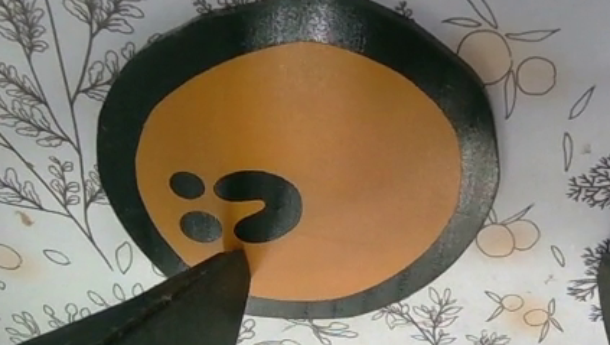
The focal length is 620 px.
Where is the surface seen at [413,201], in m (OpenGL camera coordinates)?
(0.024, -0.006, -0.135)

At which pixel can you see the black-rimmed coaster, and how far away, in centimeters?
(297, 173), 13.6 centimeters

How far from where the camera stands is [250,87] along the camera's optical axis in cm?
12.6

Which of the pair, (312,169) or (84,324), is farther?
(312,169)

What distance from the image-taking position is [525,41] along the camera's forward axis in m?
0.11

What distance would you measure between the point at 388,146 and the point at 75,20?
6.3 centimetres

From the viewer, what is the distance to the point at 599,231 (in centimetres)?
13.4

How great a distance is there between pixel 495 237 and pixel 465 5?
0.189ft

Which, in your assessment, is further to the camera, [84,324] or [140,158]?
[140,158]

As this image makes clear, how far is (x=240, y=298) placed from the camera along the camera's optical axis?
0.15 m

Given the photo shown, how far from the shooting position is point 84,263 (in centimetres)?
16.9

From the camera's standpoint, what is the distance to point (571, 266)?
142mm

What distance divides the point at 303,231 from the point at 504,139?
51 millimetres

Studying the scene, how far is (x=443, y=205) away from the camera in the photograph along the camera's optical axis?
13.4 cm

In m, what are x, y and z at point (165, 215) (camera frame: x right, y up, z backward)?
(-0.031, -0.010, -0.151)

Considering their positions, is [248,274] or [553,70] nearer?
[553,70]

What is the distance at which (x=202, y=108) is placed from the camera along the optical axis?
0.13 m
